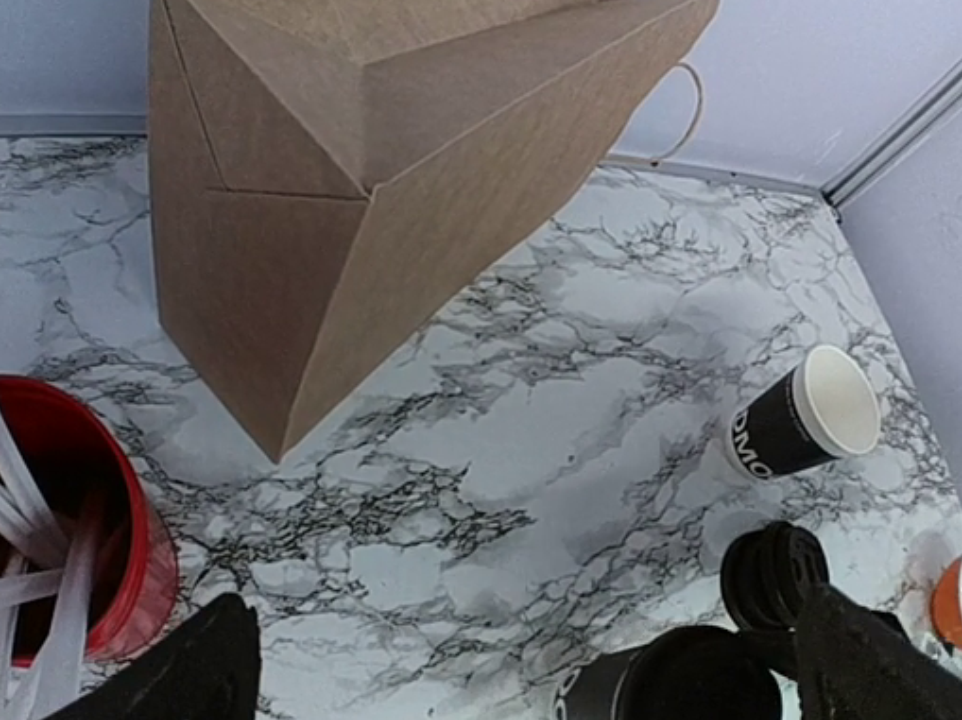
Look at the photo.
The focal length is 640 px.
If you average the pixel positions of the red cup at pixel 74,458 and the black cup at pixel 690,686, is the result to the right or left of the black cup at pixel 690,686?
Left
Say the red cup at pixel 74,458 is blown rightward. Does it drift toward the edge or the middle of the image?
The middle
